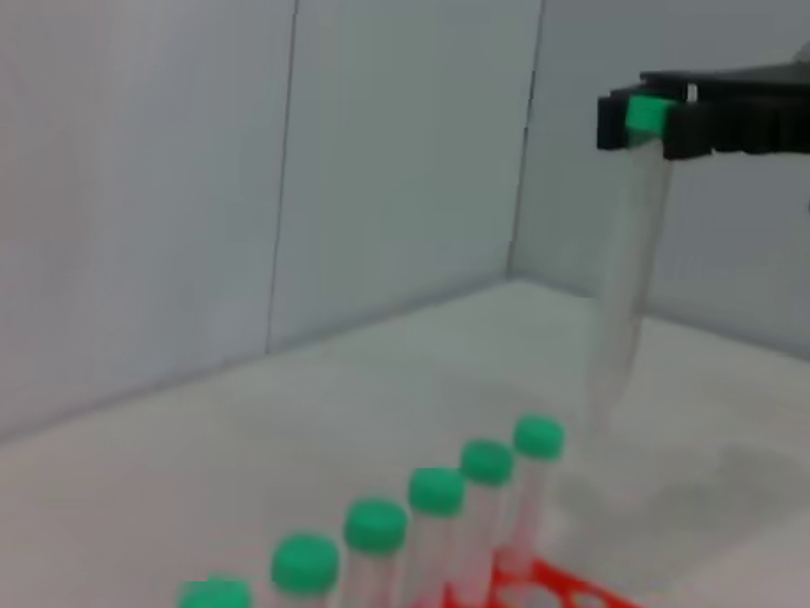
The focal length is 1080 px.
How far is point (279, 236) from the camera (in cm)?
79.6
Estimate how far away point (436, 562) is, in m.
0.405
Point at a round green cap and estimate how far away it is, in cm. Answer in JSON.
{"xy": [305, 559], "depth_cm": 34.1}
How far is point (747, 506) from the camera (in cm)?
67.6
